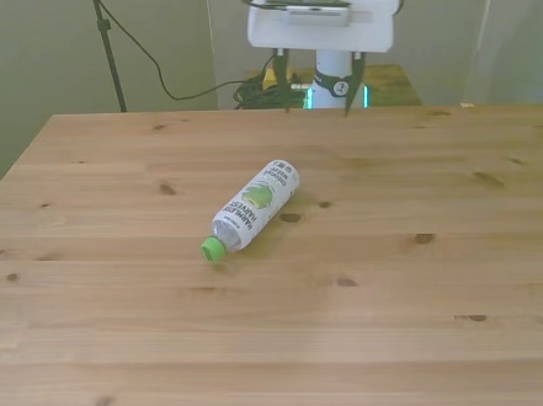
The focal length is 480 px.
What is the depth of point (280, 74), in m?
0.698
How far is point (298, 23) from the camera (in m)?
0.658
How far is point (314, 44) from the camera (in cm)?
66.5
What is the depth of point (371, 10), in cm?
63.2
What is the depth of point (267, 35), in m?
0.672
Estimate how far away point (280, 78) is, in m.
0.700
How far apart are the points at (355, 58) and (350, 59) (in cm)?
0.7
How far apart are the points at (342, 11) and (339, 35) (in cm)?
3.1
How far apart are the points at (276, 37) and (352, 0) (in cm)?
11.4
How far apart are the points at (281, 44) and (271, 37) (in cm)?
1.7
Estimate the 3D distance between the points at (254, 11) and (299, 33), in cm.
6.9
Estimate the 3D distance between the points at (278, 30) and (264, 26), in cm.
2.1
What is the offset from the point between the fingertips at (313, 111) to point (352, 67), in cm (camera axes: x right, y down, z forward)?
5.0, -5.8, -4.8
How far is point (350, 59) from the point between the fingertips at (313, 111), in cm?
9.7
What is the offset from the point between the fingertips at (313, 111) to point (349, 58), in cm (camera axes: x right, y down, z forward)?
4.5, -7.0, -5.2
